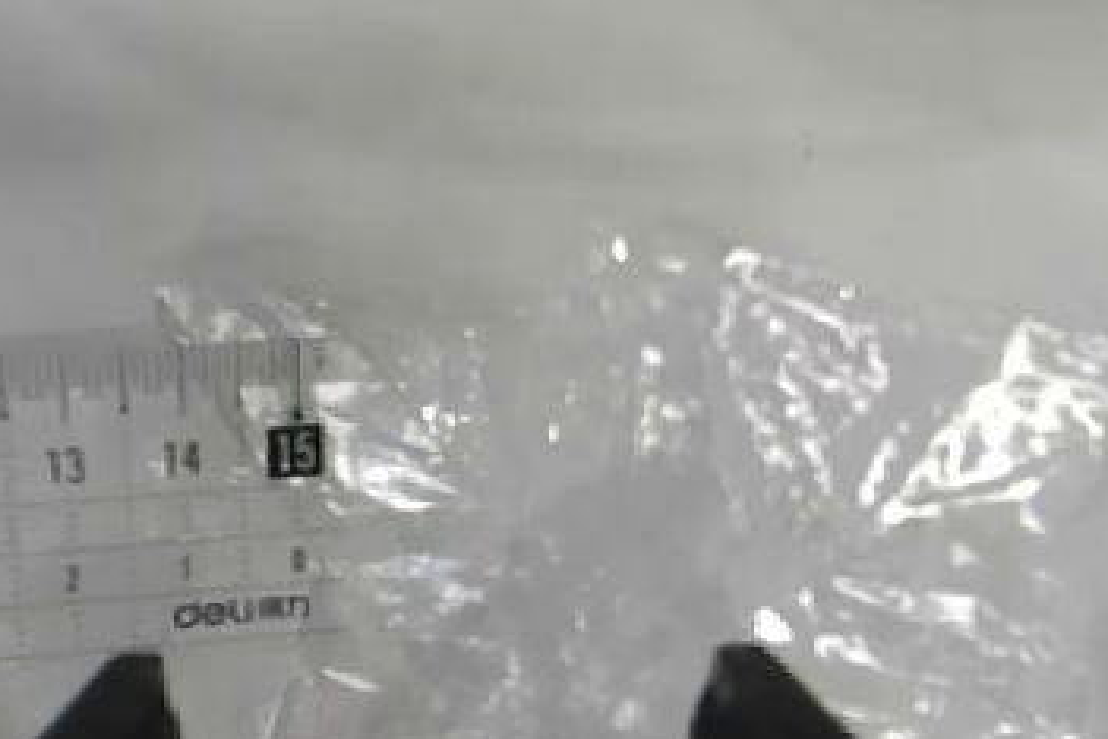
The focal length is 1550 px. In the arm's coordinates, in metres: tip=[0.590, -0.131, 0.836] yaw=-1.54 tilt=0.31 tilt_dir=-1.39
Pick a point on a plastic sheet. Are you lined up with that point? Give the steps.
Plastic sheet: at (819, 522)
Going straight down, the gripper lands at: (348, 558)
Gap right in the picture ≈ 0.066 m
Gap up in the picture ≈ -0.017 m (measured in the arm's xy plane; from this camera angle, the point appears above the landing spot)
Picture right, in the arm's axes = (cos(yaw), sin(yaw)) = (cos(-1.54), sin(-1.54)) = (0.031, -1.000)
Picture up, in the arm's axes = (-sin(yaw), cos(yaw)) = (1.000, 0.031)
Move = gap right × picture right + gap up × picture up = 0.066 × (0.031, -1.000) + (-0.017) × (1.000, 0.031) = (-0.015, -0.067) m
New position = tip + move = (0.590, -0.131) + (-0.015, -0.067) = (0.575, -0.198) m
Length of the move = √((-0.015)² + (-0.067)²) = 0.069 m
Lined up (within 0.02 m)? 0.069 ≥ 0.02, so no
